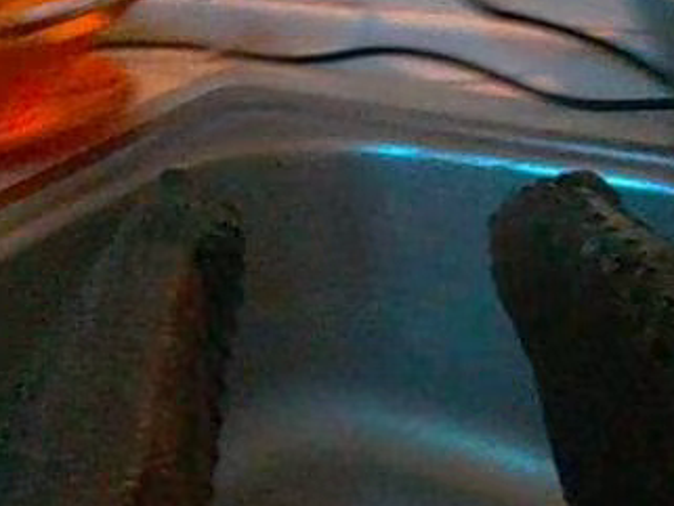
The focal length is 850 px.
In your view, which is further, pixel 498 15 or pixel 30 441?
pixel 498 15

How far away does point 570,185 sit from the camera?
0.312 ft

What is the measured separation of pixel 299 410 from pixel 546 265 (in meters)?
0.381

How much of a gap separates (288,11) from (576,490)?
458 mm

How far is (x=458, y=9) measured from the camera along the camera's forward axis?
0.465 meters

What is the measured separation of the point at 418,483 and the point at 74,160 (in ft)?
0.767

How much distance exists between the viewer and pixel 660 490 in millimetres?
69

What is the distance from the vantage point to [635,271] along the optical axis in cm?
7.8

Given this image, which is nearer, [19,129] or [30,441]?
[30,441]

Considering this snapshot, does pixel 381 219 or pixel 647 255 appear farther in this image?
pixel 381 219

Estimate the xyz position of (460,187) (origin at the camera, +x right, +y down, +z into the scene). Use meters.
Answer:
(0.058, -0.031, 0.406)

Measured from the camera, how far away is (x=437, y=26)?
0.469 meters

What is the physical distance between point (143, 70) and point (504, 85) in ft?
0.704

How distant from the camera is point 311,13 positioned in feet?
1.639

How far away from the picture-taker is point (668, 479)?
6.8cm

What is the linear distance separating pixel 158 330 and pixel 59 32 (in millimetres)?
339

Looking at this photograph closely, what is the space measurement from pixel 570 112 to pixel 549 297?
1.219ft

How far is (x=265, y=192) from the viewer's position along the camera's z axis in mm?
417

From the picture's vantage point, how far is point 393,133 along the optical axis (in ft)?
1.380

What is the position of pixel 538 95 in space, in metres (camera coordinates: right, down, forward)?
(0.108, -0.085, 0.453)

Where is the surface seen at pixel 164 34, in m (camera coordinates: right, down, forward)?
(-0.116, -0.146, 0.553)
